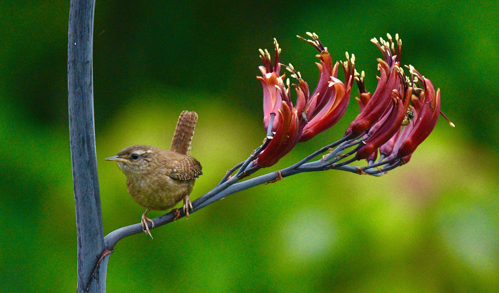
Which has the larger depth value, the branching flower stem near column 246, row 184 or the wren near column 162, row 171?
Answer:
The wren.
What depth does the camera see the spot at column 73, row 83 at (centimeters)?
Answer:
Roughly 32.6 centimeters.
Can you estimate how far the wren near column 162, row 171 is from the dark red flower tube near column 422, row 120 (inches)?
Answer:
Roughly 6.2 inches.
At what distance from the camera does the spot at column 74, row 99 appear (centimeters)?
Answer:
Roughly 32.8 centimeters.
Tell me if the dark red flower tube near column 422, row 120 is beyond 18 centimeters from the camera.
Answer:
Yes.
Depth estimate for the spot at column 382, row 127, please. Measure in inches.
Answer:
Roughly 14.1 inches.
